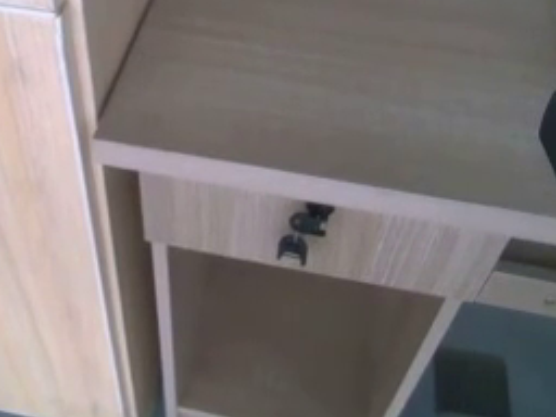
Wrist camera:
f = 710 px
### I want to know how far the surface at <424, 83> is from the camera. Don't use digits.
Fifty-seven centimetres.

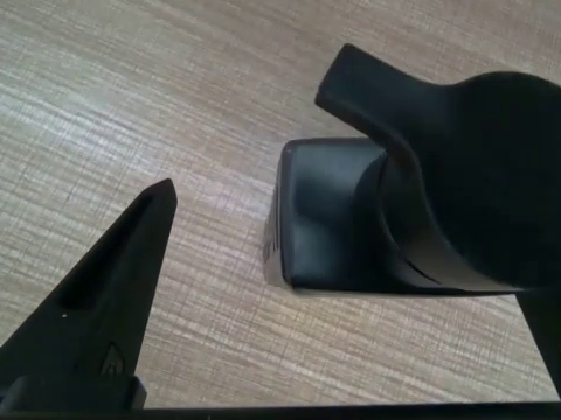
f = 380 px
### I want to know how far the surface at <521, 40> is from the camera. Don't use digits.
Twenty-one centimetres.

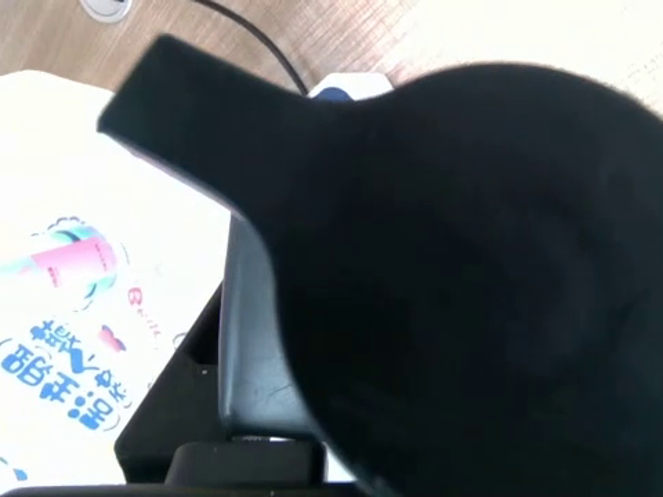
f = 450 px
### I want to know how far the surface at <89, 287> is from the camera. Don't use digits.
Thirty-seven centimetres.

